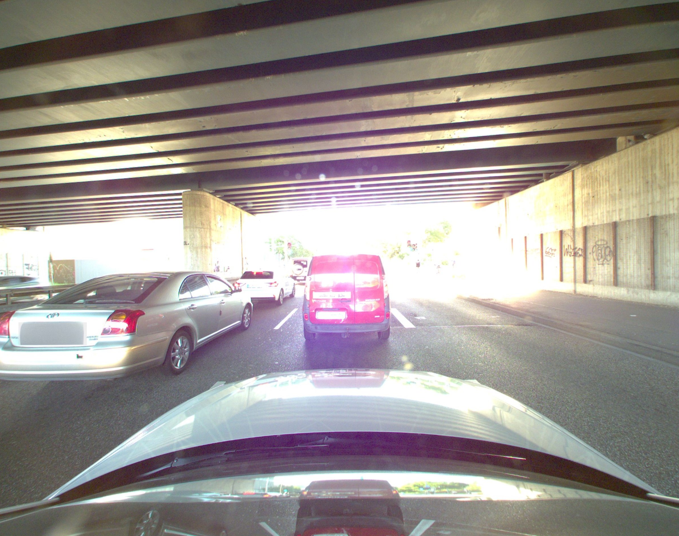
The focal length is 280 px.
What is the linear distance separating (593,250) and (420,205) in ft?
33.8

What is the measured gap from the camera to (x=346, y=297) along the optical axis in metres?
5.22

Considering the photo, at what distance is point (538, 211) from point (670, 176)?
4.94 m

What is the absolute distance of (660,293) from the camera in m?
7.33

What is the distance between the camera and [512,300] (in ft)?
30.5

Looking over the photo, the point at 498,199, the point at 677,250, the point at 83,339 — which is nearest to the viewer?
the point at 83,339

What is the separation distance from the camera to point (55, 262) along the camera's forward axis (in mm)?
27608

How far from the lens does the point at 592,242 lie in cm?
934

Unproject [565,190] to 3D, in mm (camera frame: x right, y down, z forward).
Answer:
(8711, -2963, 10464)

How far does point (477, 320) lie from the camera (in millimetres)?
7092

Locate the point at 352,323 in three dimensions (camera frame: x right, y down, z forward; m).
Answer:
(0.25, 1.03, 5.18)

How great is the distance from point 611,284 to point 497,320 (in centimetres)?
498

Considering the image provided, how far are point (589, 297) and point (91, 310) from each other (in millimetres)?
12678

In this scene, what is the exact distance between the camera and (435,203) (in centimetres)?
1816

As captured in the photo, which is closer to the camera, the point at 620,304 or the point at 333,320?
the point at 333,320

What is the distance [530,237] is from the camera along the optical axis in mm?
12516

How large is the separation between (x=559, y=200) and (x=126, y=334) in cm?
1388

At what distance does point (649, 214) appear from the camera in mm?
7508

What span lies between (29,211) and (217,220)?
13910 millimetres

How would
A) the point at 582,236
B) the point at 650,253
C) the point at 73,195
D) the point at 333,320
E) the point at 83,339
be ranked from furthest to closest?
the point at 73,195, the point at 582,236, the point at 650,253, the point at 333,320, the point at 83,339

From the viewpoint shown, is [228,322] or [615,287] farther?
[615,287]

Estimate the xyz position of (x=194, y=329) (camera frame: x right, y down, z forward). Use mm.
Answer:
(-2293, 955, 4389)
